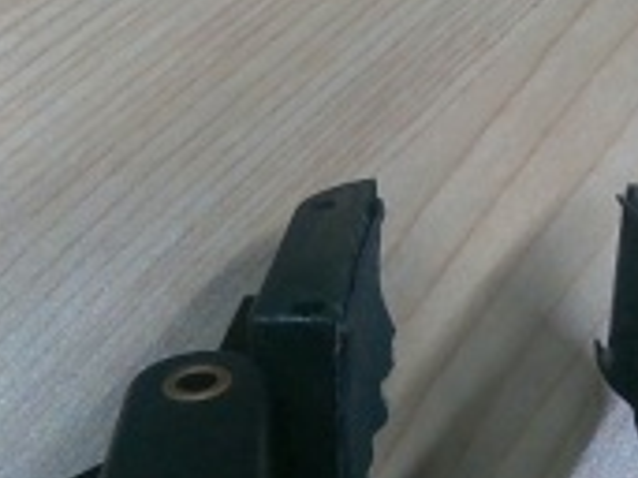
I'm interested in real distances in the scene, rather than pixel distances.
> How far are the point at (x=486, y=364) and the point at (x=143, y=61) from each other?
About 6.8 cm.
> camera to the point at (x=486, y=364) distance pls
Roughly 10.9 cm.
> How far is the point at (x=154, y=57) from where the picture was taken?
The depth is 12.8 cm.
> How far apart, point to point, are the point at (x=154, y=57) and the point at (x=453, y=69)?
I get 4.6 cm.
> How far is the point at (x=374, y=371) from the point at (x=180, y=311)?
Just about 3.6 cm.
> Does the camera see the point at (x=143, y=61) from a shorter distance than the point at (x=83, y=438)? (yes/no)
No
